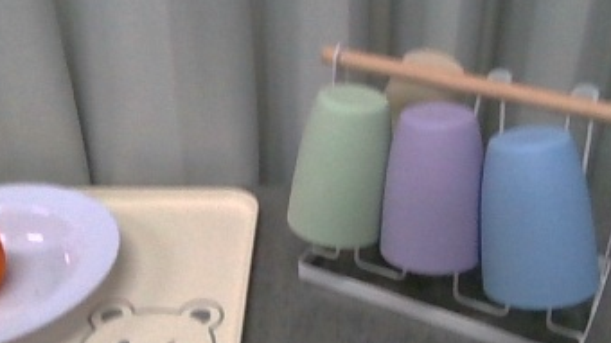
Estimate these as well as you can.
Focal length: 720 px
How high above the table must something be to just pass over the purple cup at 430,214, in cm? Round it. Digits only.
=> 17
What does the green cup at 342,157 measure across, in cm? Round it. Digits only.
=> 7
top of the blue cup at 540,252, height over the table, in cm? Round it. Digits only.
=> 17
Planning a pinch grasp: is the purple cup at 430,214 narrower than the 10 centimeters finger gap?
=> Yes.
